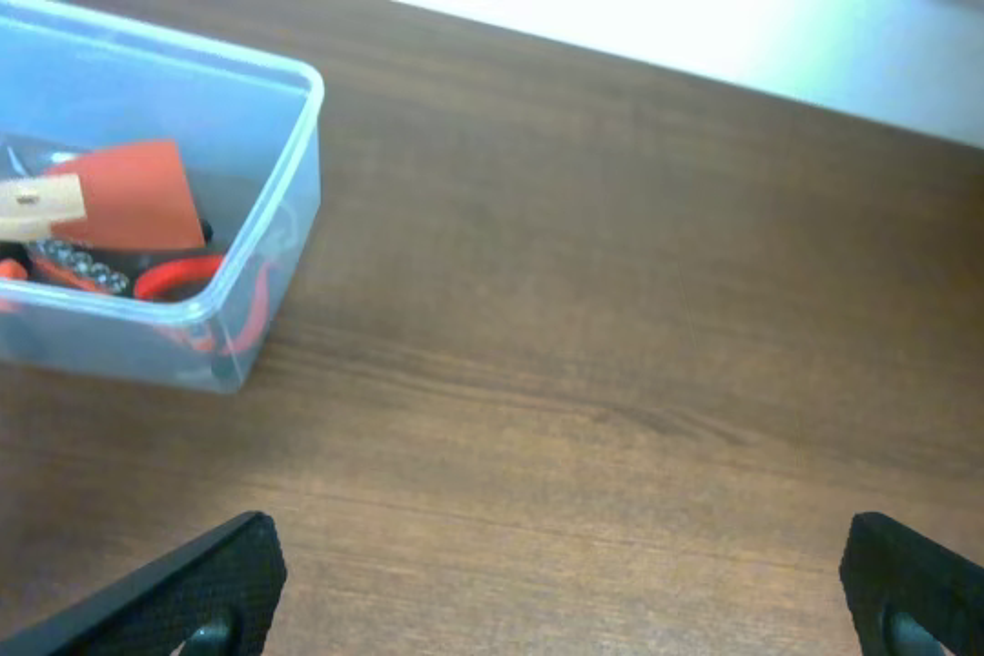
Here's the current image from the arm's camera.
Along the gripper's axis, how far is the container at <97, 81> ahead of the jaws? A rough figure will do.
0.31 metres

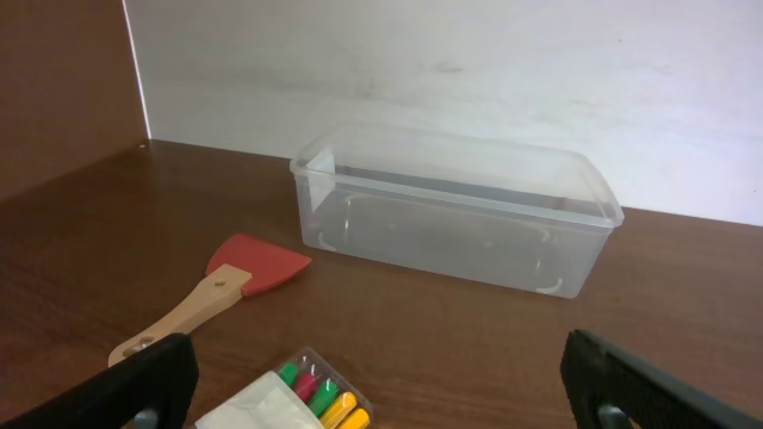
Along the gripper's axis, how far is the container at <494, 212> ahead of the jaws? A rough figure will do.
0.24 metres

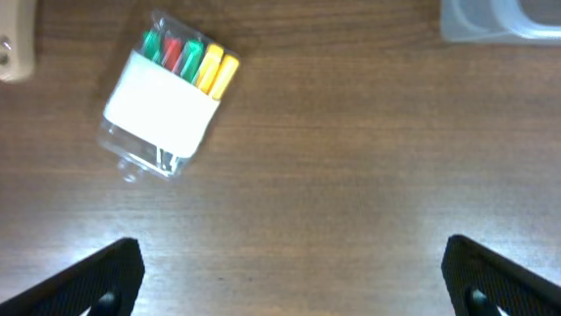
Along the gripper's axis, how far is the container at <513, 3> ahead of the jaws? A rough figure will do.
0.09 metres

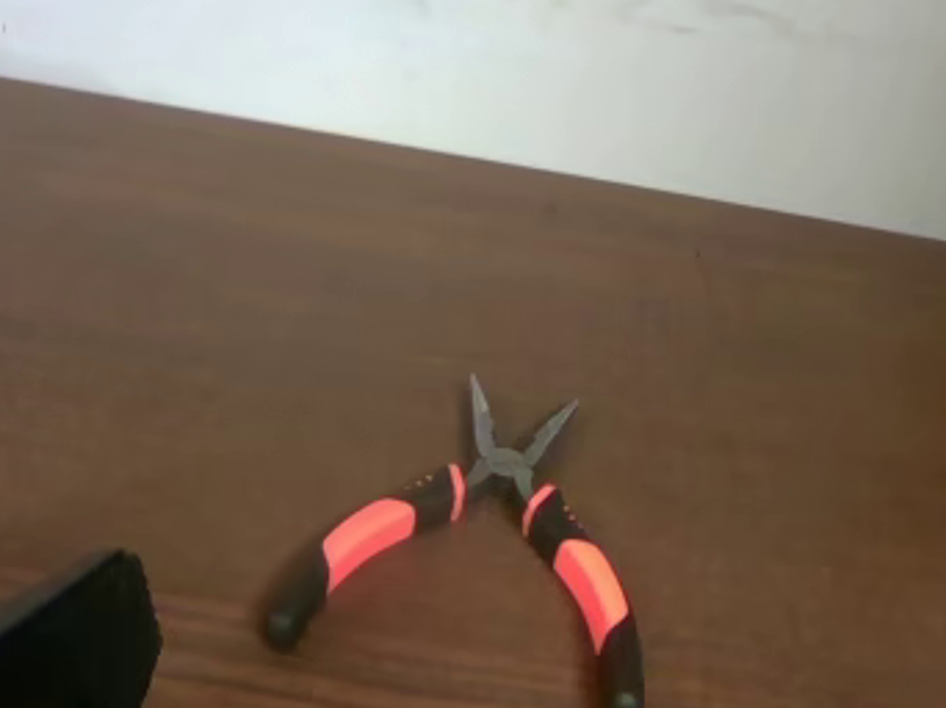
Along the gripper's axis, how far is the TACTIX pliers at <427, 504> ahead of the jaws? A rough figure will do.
0.18 metres

